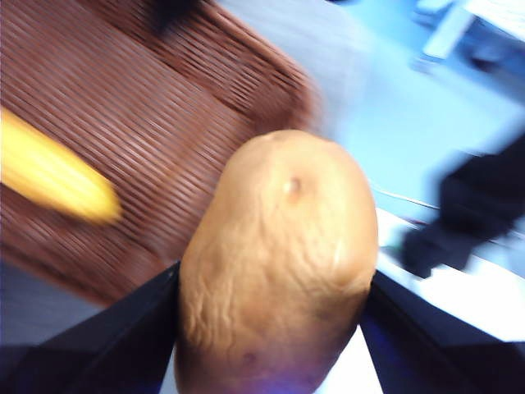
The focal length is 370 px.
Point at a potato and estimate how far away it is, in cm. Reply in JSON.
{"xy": [279, 262], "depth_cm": 9.4}
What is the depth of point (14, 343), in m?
0.270
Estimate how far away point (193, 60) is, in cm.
33.1
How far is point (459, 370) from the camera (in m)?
0.076
